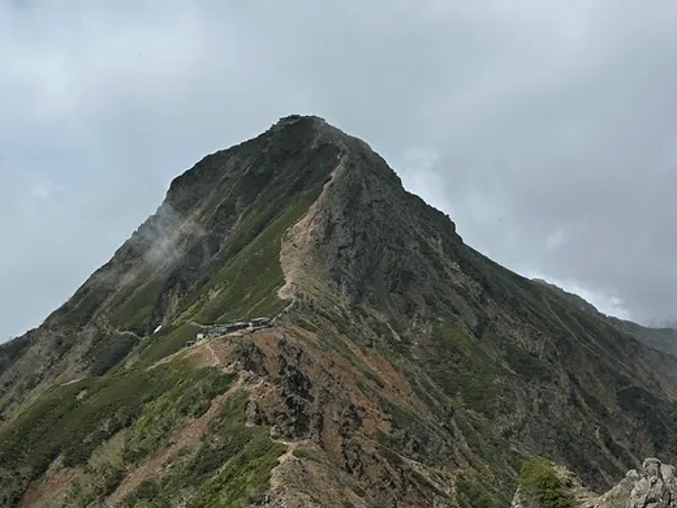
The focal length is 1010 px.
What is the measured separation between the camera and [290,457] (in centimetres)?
7470

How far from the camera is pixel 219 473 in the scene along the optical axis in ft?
259

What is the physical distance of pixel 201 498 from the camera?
251ft

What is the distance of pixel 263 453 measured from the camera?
257 feet

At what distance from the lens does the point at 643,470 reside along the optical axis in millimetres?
41207

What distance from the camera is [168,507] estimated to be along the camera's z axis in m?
79.1
